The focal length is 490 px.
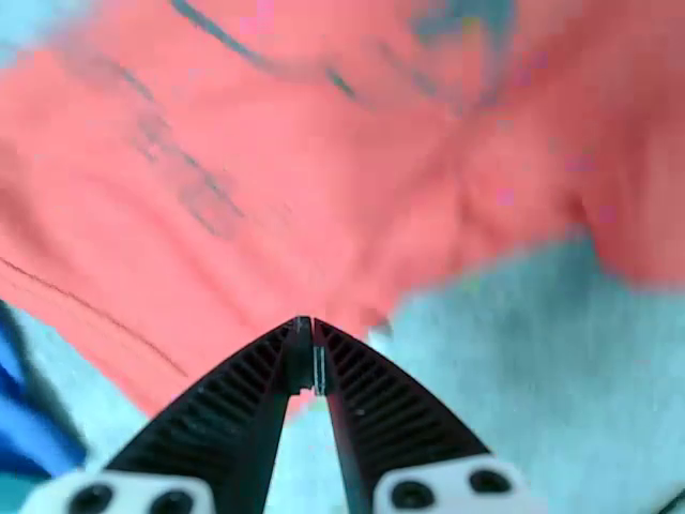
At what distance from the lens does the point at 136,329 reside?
0.190m

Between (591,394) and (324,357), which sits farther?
(591,394)

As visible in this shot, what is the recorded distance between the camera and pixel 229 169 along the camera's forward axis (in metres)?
0.157

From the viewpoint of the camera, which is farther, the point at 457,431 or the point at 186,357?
the point at 186,357

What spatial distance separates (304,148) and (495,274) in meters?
0.084

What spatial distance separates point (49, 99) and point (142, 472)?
4.60 inches

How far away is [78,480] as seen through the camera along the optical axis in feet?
0.239

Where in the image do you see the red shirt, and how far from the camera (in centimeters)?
[322, 161], 15.5 centimeters

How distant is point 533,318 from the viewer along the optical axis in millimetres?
189

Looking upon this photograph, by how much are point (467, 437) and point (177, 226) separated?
119 millimetres

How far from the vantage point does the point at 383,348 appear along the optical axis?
0.198m

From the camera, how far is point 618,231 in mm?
165

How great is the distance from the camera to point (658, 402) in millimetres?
215

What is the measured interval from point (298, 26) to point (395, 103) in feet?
0.116

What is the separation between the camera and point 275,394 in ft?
0.353

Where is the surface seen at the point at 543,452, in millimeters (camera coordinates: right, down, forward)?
(102, 96, 234)

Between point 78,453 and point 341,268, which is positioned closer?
point 341,268

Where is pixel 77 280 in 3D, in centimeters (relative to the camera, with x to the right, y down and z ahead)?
(-9.2, 1.0, 17.7)
